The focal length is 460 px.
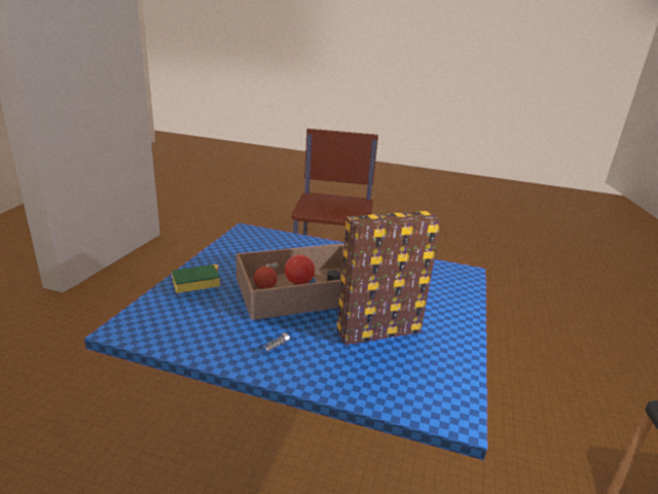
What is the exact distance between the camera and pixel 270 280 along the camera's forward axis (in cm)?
116.1

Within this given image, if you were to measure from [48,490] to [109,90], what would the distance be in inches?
78.36

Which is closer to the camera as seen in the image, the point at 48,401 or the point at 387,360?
the point at 387,360

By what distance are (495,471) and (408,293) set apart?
1.03 m

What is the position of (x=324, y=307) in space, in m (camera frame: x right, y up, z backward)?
(-0.011, -0.146, -1.127)

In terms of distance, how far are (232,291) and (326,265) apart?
279 mm

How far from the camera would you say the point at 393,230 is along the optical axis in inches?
36.23

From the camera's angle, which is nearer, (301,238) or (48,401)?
(301,238)

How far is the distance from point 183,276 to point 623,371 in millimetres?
2120

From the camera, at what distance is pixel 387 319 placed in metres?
1.02

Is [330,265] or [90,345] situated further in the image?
[330,265]

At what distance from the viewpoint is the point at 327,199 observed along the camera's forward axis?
2.78m

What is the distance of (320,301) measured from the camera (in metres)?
1.11

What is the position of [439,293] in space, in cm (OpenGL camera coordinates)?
(29.5, -12.5, -123.6)

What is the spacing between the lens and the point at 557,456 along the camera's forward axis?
172.6 cm

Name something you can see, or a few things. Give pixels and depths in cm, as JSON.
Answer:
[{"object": "box", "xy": [386, 275], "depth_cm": 96.3}, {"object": "sponge", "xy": [195, 278], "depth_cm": 116.7}]

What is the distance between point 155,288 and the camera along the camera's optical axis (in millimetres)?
1167

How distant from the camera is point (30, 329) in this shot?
7.223ft
